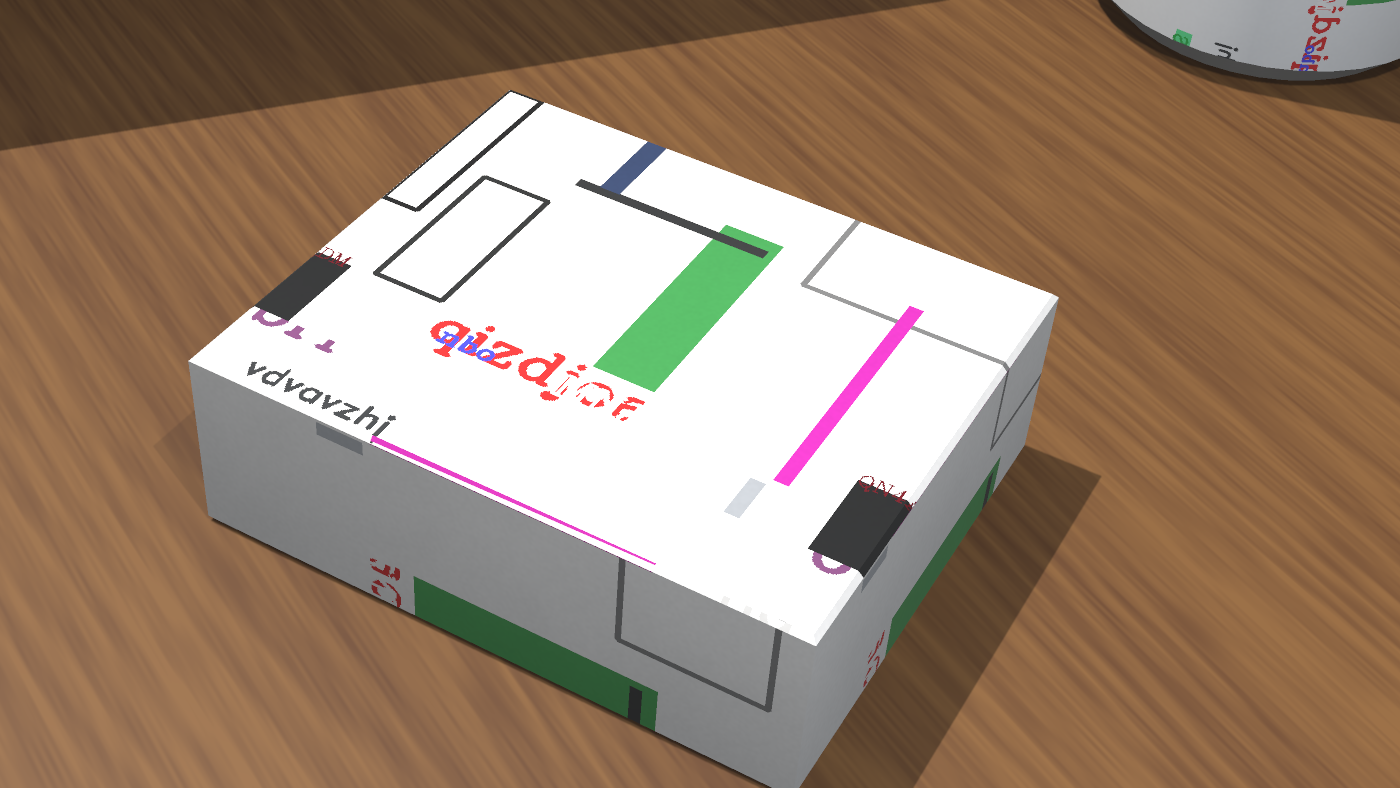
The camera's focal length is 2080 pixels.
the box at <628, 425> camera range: 26.9 cm
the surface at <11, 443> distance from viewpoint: 30.3 cm
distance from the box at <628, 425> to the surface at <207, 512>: 6.7 cm
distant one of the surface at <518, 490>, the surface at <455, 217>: the surface at <455, 217>
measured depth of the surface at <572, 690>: 27.4 cm
